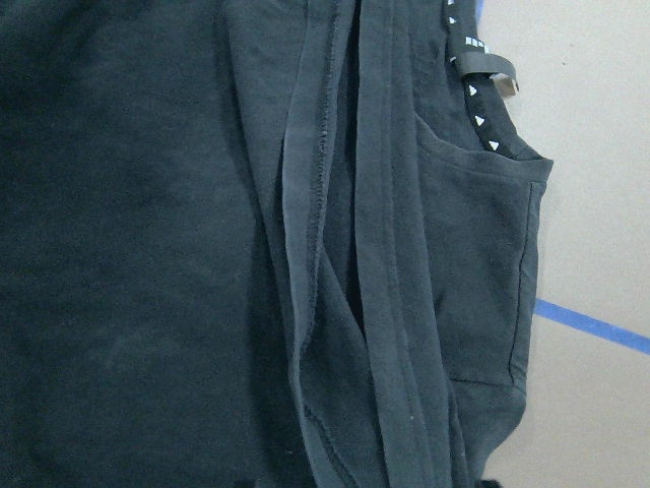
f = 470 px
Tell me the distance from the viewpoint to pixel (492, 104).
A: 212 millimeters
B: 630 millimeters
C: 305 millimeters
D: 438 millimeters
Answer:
C
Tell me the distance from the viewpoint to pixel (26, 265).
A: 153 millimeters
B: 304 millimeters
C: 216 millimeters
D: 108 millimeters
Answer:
C
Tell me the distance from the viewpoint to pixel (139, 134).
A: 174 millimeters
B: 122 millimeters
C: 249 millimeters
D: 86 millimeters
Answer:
C
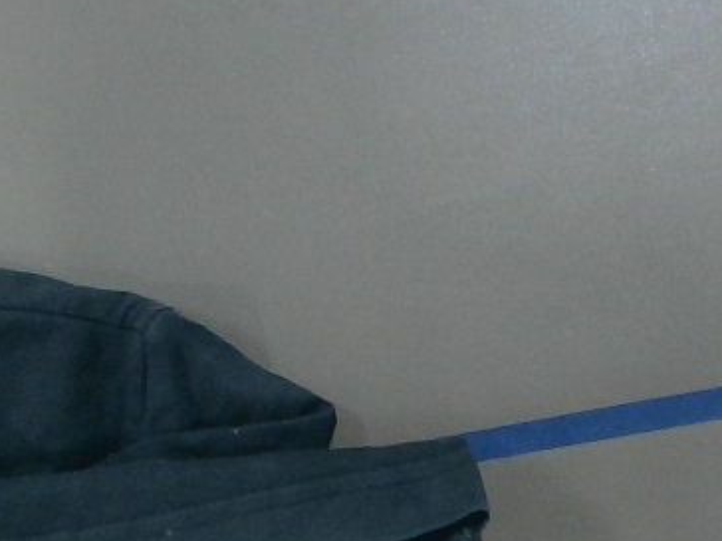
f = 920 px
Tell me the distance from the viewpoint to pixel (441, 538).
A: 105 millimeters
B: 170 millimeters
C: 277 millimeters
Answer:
C
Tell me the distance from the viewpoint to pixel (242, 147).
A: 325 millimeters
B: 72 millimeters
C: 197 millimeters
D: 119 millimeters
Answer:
A
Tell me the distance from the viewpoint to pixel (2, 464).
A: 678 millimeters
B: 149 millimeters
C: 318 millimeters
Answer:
C
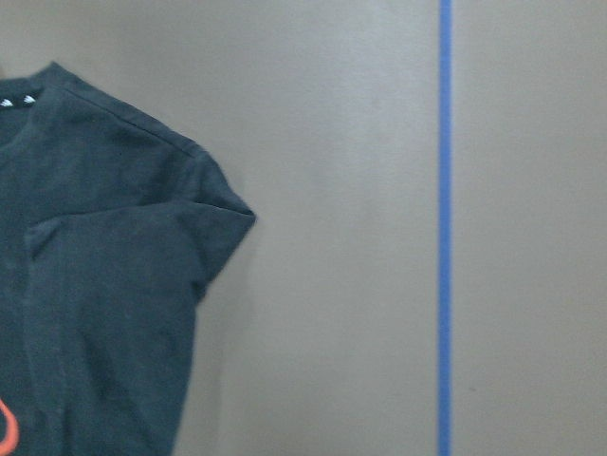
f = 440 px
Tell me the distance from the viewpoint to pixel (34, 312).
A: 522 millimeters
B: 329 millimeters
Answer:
B
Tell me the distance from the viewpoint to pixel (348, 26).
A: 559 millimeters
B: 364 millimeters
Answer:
B
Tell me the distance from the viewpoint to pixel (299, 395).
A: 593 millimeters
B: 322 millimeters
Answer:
B
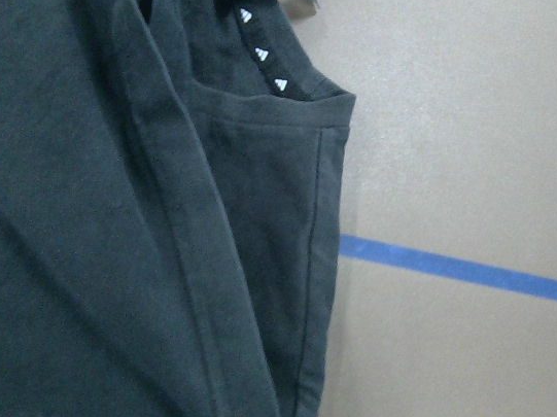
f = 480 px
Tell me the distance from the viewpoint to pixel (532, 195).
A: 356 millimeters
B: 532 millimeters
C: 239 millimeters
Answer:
C
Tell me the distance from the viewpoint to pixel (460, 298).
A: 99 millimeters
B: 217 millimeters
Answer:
B
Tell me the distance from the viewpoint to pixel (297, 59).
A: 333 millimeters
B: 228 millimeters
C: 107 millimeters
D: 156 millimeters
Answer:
B
